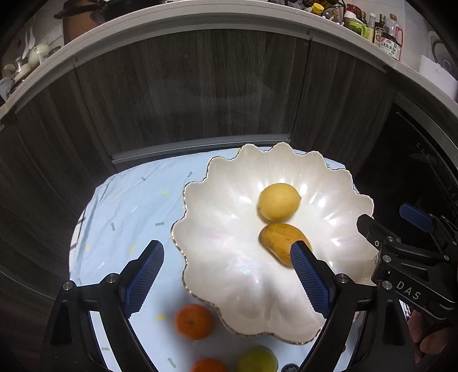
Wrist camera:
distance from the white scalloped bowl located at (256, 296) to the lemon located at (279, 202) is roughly 12.9 cm
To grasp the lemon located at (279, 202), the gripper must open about 6.1 cm.
